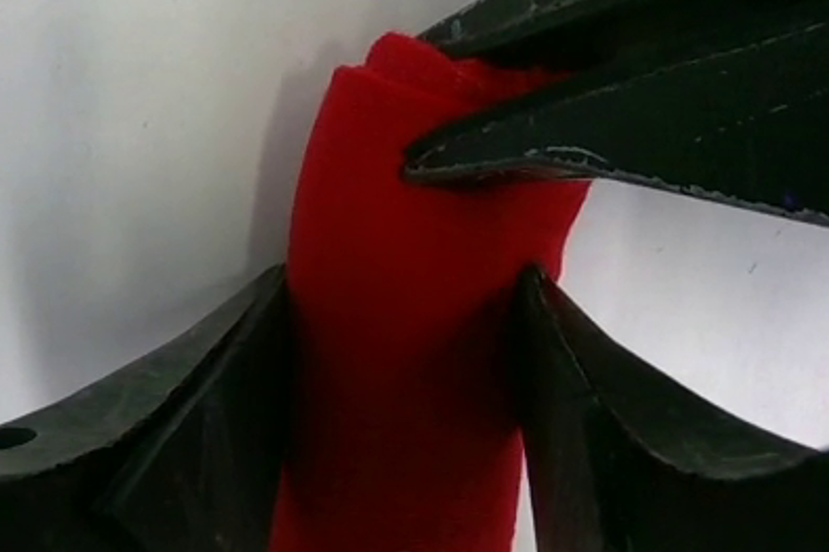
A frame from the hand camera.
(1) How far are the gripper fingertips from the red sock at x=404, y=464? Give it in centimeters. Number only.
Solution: 3.2
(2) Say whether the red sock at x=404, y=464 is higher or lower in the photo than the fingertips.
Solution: lower
